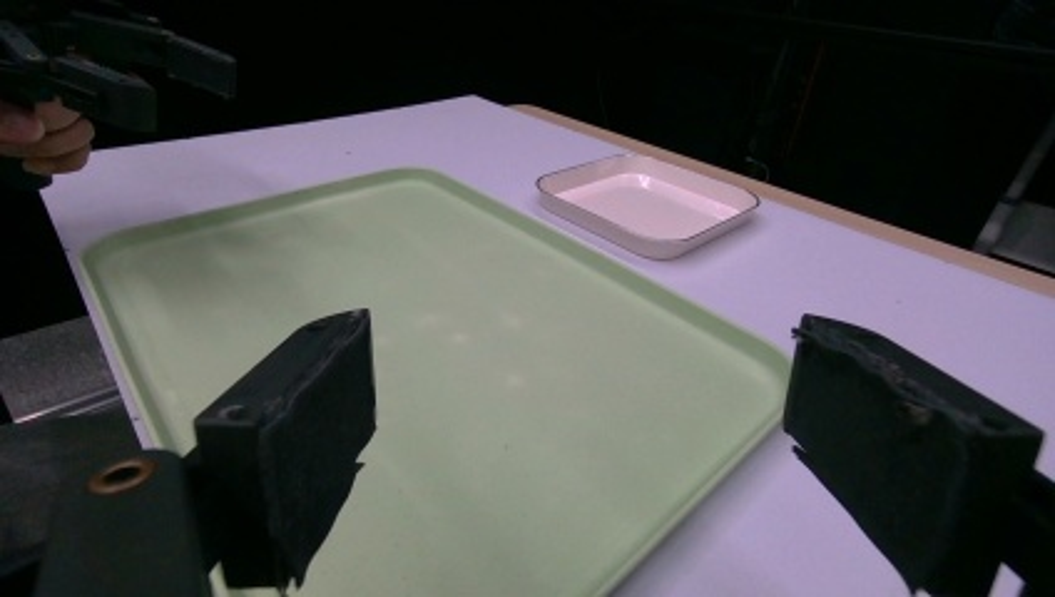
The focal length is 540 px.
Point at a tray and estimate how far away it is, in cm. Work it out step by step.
Position in the image: (643, 202)
Opposite edges: (551, 174), (725, 232)
Apparent size = √((725 - 551)² + (232 - 174)²) = 183 px
True size ≈ 16.3 cm
Distance from the camera = focal length · true size / apparent size = 540 · 16.3 / 183 = 48.1 cm
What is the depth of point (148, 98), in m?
0.262
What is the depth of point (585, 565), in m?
0.194
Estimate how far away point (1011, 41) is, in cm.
104.1
